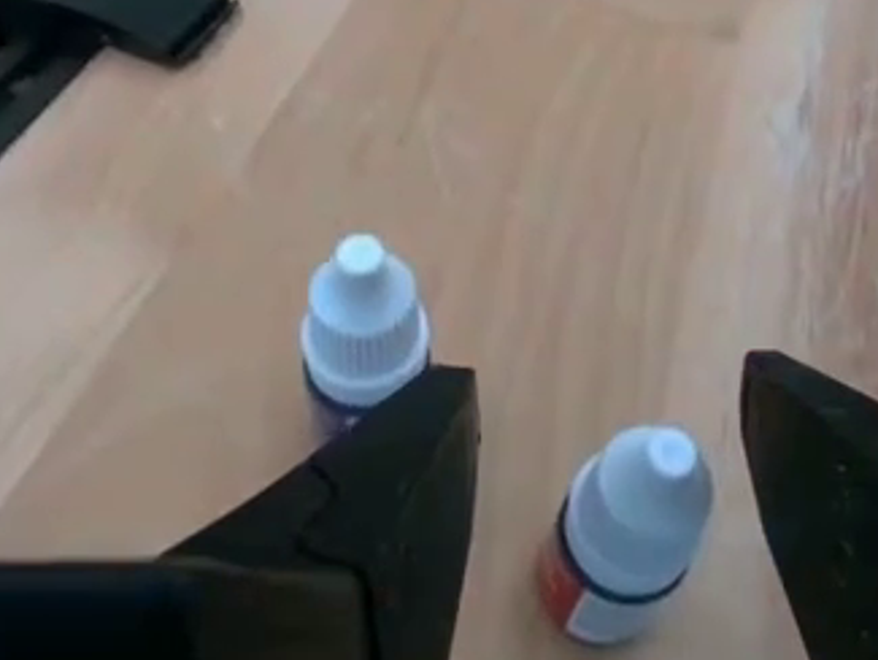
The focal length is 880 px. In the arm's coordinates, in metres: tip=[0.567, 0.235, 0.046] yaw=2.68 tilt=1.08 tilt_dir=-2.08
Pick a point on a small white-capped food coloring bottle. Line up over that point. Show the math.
Small white-capped food coloring bottle: at (622, 528)
Where the gripper would land: (574, 522)
Gap right in the picture: about 0.000 m
Gap up in the picture: about -0.017 m
Picture right, in the arm's axes = (cos(yaw), sin(yaw)) = (cos(2.68), sin(2.68)) = (-0.895, 0.445)
Picture up, in the arm's axes = (-sin(yaw), cos(yaw)) = (-0.445, -0.895)
Move = gap right * picture right + gap up * picture up = 0.000 * (-0.895, 0.445) + (-0.017) * (-0.445, -0.895) = (0.008, 0.015) m
Goal = tip + move = (0.567, 0.235) + (0.008, 0.015) = (0.575, 0.250) m
Length of the move = sqrt(0.008^2 + 0.015^2) = 0.017 m
Lined up before moving (within 0.02 m)? 0.017 < 0.02, so yes
